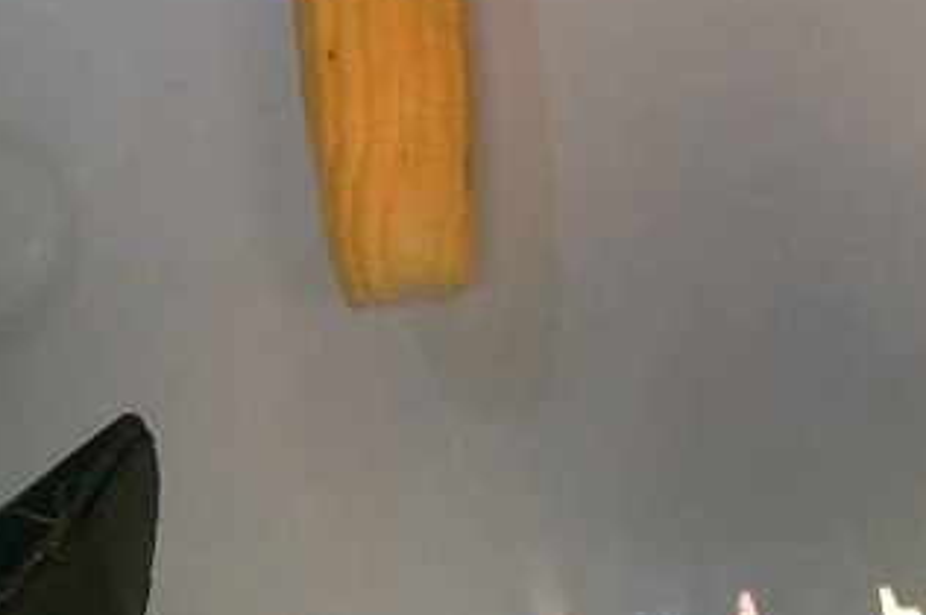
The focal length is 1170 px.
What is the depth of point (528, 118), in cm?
36.2
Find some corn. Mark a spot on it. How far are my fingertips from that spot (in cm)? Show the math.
Where the fingertips would meet: at (631, 466), depth ≈ 10.0 cm
Corn: at (385, 48), depth ≈ 31.3 cm
Ahead = object depth - fingertip depth = 31.3 - 10.0 = 21.3 cm
Right of the fingertips ≈ -4.9 cm
Down from the fingertips ≈ -6.4 cm
Distance = √(ahead² + right² + down²) = √(21.3² + (-4.9)² + (-6.4)²) = 22.8 cm
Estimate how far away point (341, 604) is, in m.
0.343
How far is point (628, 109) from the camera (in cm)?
35.8
